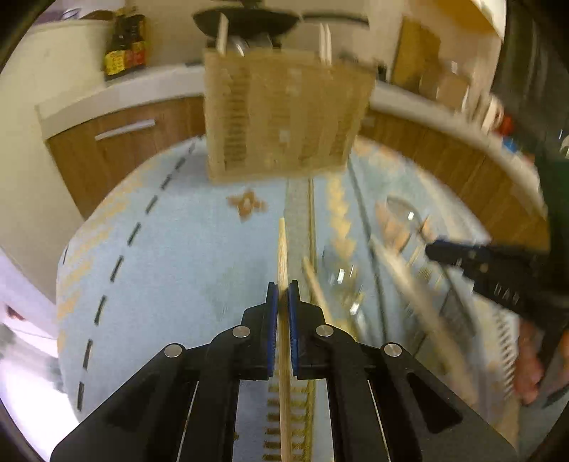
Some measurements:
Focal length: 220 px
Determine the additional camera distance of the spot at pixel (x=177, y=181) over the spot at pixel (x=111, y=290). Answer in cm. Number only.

9.6

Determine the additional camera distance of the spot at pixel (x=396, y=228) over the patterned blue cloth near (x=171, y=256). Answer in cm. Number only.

6.4

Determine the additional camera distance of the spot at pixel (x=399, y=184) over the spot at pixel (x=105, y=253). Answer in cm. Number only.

14.4

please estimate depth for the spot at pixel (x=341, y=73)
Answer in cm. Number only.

17.0

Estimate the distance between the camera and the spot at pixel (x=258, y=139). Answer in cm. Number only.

21.1

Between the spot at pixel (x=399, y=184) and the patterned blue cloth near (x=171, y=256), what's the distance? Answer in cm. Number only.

32.2

